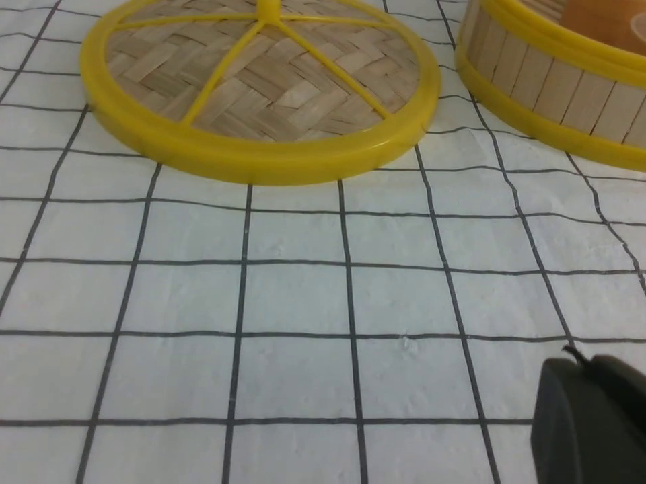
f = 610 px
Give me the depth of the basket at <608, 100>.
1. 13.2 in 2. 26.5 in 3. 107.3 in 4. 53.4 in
1. 13.2 in
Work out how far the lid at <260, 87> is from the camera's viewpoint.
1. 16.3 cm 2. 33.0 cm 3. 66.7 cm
2. 33.0 cm
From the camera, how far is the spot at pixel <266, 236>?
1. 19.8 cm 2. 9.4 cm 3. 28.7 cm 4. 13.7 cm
3. 28.7 cm
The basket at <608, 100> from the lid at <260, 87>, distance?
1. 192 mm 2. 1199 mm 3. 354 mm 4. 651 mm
1. 192 mm
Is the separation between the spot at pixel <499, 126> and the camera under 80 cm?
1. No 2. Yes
2. Yes
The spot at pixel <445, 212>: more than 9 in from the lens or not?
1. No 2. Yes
2. Yes
